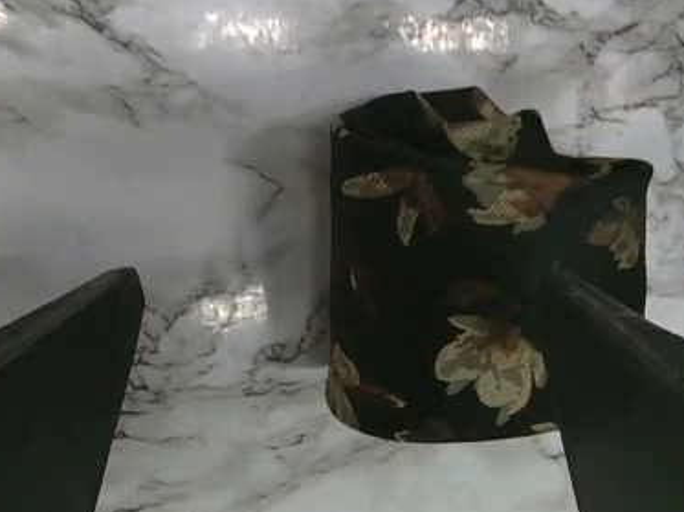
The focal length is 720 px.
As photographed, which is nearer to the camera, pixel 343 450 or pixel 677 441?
pixel 677 441

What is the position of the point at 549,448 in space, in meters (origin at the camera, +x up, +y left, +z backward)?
(-0.069, -0.075, -0.264)

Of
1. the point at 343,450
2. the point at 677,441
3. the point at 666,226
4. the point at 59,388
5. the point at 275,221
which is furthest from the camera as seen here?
the point at 666,226

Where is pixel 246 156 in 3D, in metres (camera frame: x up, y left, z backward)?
(0.027, 0.025, -0.192)

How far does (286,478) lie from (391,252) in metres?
0.090

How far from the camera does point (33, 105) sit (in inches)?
6.60

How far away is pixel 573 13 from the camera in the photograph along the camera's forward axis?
0.227m

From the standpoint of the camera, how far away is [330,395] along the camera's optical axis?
0.192 metres

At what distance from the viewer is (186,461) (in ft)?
0.671

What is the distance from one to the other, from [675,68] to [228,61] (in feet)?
0.547

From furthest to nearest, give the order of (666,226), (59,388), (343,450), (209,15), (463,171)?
1. (666,226)
2. (343,450)
3. (209,15)
4. (463,171)
5. (59,388)

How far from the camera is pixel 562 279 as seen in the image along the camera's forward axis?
135 millimetres

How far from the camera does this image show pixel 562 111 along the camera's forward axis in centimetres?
23.4

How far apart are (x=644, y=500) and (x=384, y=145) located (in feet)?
0.304

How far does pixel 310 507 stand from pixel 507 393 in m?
0.081

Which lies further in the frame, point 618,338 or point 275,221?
point 275,221

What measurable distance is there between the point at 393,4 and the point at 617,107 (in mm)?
95

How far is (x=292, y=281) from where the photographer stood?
20.6 centimetres

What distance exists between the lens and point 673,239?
0.270 meters

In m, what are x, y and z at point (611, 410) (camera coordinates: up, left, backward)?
(-0.023, -0.040, -0.107)

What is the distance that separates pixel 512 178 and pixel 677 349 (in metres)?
0.067

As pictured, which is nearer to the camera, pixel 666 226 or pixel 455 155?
pixel 455 155

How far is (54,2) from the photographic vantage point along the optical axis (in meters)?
0.164
